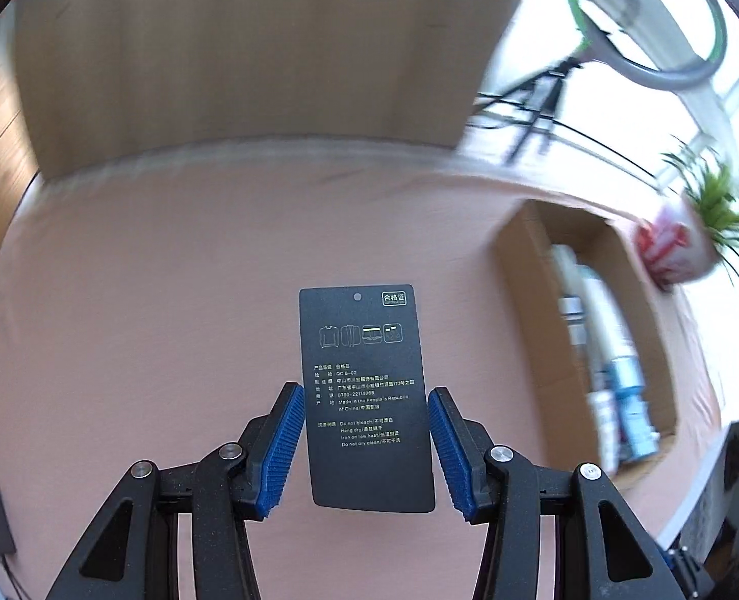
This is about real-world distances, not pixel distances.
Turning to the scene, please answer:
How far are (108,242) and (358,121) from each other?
267 millimetres

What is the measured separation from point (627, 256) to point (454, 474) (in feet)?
1.13

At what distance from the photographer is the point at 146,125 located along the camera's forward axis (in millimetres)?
215

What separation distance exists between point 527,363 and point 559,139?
515 millimetres

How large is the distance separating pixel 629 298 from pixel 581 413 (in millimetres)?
187

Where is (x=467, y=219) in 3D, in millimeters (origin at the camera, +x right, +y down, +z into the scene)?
(95, -78, 286)

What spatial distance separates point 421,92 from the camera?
10.79 inches

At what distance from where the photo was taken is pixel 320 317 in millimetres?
128

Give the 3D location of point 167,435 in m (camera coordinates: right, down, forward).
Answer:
(-0.123, 0.081, 0.148)

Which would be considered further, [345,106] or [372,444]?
[345,106]

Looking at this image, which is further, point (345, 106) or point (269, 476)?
point (345, 106)

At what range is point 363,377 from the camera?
0.12 metres

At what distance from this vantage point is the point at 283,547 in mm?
136

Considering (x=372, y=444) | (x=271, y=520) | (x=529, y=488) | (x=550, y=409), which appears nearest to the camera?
(x=529, y=488)

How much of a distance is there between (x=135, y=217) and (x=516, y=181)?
0.42 m

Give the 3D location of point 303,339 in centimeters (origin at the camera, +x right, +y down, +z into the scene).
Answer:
(-2.7, 1.6, 12.7)

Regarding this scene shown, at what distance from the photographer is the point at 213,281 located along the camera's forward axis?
0.655 feet

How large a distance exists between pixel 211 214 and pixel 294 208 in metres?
0.07

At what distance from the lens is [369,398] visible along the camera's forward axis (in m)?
0.12

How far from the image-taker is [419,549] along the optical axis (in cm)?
15.1

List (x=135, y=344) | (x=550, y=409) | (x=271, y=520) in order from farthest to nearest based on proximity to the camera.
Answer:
(x=550, y=409)
(x=135, y=344)
(x=271, y=520)

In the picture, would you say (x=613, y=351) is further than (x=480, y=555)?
Yes

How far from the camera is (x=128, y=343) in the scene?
16.4 cm
